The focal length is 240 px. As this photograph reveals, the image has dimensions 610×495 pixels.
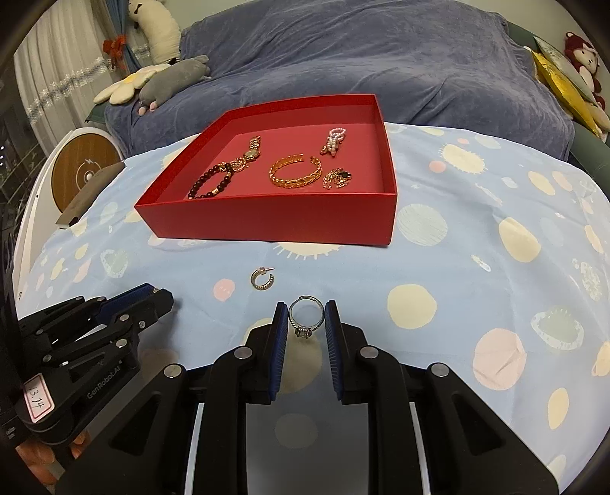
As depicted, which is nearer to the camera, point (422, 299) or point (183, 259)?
point (422, 299)

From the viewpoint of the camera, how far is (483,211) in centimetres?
17.2

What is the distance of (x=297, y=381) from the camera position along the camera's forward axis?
0.124 m

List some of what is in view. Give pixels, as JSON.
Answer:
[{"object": "silver ring", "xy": [306, 318]}]

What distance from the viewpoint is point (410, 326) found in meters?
0.135

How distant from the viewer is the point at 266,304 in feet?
0.529

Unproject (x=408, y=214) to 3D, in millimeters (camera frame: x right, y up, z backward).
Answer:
(91, 29, -193)

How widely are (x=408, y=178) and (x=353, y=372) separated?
0.212 meters

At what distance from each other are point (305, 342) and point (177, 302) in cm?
11.2

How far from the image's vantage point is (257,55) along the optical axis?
88.8cm

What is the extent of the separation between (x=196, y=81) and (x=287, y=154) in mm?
1158

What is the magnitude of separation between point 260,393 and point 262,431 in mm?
77

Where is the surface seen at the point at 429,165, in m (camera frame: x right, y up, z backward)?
(0.138, 0.090, -0.223)

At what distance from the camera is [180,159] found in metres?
0.250

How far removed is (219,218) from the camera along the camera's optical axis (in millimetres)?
180

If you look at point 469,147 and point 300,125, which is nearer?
point 469,147

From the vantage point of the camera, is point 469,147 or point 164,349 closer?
point 164,349

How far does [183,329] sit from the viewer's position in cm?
15.5
